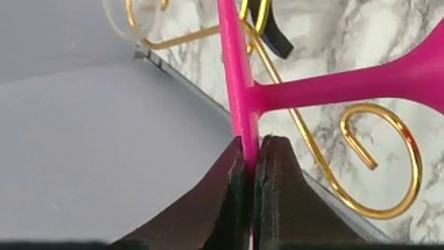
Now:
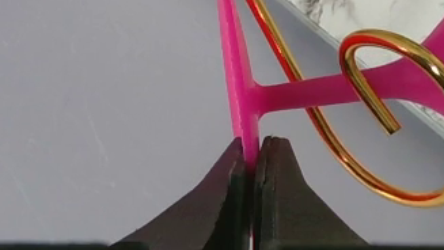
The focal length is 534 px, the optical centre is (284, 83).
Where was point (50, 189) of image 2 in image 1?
out of view
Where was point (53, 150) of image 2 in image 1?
out of view
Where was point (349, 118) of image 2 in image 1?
out of view
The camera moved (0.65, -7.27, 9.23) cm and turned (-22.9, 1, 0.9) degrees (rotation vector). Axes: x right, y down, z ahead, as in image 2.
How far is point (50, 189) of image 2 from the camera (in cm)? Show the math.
Match in image 1: out of view, so can't triangulate
Estimated depth ≈ 40.5 cm
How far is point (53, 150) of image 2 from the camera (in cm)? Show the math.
Match in image 1: out of view, so can't triangulate
Estimated depth ≈ 42.6 cm
